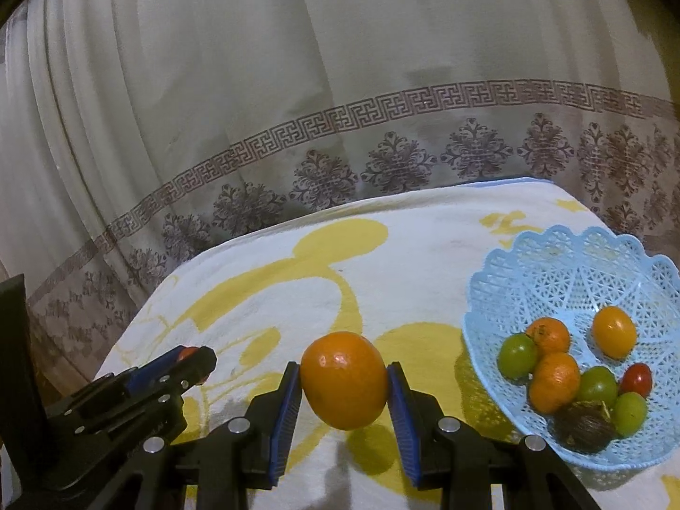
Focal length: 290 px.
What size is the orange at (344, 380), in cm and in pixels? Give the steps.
Actual span ≈ 3.4 cm
Edge pixels: (307, 397), (383, 363)
Span in pixels = √((383 - 307)² + (397 - 363)²) = 83 px
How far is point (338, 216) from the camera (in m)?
0.49
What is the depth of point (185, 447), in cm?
6.6
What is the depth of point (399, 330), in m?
0.26
